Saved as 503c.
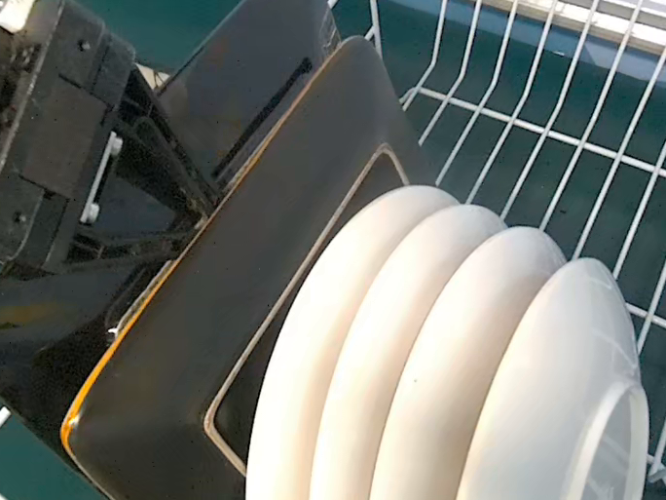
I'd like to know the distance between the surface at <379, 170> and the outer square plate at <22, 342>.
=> Roughly 156 millimeters.
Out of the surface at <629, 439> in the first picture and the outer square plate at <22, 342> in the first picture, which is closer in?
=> The outer square plate at <22, 342> in the first picture.
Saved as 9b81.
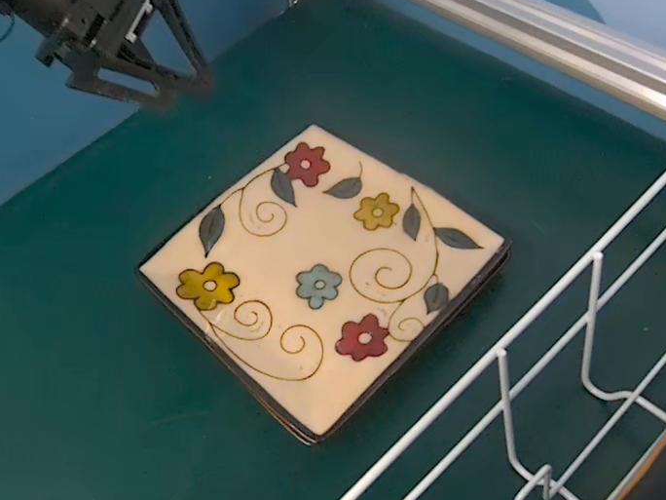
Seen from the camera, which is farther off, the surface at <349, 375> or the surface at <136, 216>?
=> The surface at <136, 216>.
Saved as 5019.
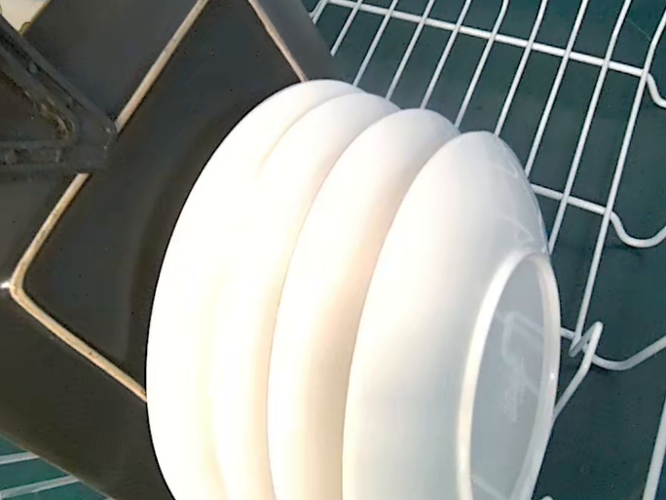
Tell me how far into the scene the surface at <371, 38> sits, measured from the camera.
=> Roughly 509 millimeters.
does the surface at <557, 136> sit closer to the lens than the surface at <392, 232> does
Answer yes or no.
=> No.
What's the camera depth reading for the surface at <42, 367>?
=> Roughly 203 millimeters.
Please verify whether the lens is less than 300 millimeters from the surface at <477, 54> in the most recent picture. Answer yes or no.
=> No.
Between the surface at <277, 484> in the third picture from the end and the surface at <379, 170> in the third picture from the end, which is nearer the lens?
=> The surface at <277, 484> in the third picture from the end.
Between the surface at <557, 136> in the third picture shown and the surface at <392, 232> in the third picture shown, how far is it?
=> Roughly 273 millimeters.
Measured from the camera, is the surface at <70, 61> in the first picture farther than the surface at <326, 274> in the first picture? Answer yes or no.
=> No.
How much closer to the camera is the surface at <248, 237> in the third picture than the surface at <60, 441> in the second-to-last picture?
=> 237 millimeters.
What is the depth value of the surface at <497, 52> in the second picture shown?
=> Roughly 656 millimeters.
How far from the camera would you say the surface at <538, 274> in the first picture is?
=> Roughly 267 millimeters.
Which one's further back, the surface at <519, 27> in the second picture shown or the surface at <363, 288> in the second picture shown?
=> The surface at <519, 27> in the second picture shown.
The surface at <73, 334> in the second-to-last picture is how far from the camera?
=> Roughly 523 millimeters.
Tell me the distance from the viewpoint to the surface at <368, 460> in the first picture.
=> Roughly 228 millimeters.
